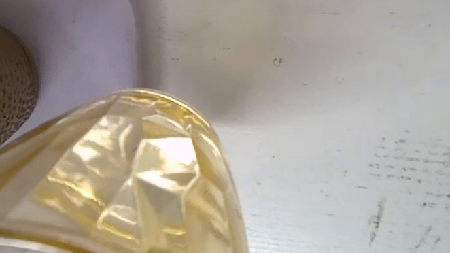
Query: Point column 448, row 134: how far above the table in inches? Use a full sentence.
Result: Point column 448, row 134 is 0.0 inches above the table.
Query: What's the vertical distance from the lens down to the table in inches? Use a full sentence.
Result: The camera is 7.9 inches above the table.
